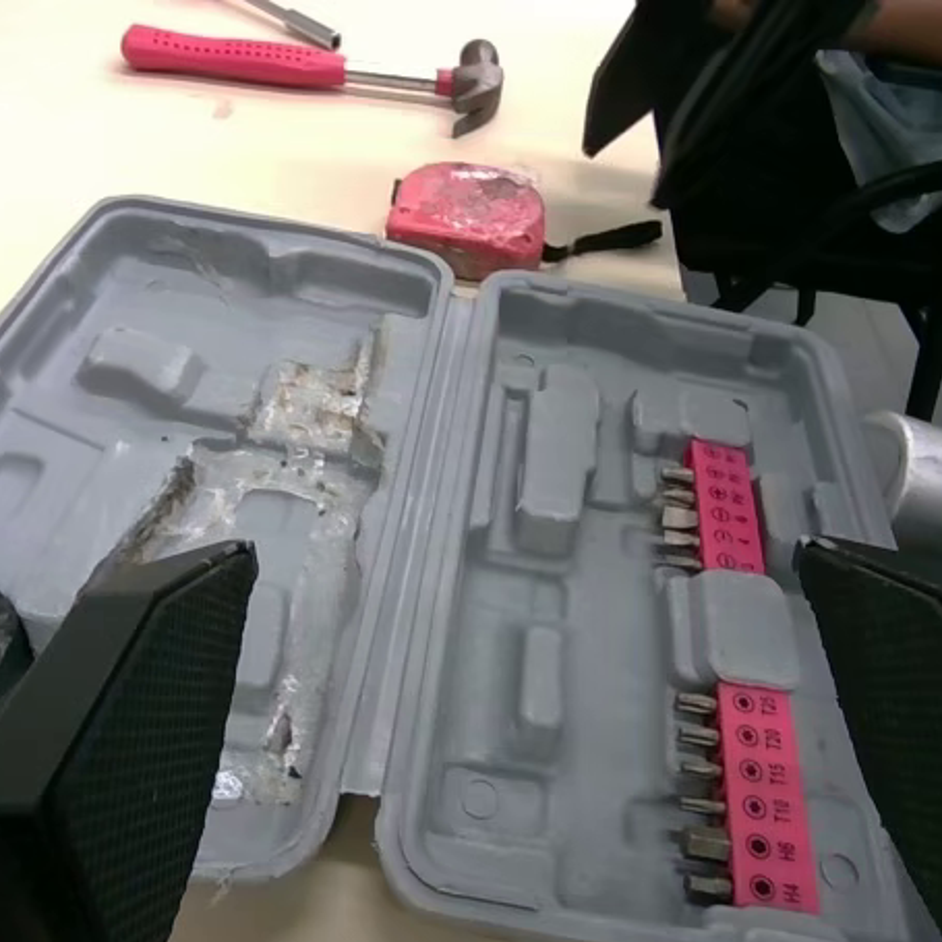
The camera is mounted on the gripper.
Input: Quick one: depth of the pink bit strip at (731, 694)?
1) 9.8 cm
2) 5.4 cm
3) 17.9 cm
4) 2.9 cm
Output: 3
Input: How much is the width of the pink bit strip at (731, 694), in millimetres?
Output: 16 mm
